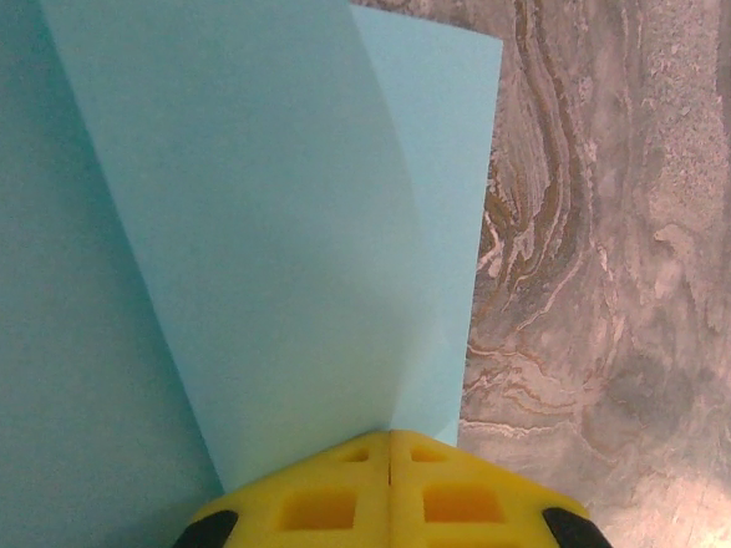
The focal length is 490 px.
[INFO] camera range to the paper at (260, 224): 2.6 inches.
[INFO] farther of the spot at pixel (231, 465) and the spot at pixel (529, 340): The spot at pixel (529, 340).
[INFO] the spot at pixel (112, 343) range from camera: 2.3 inches.
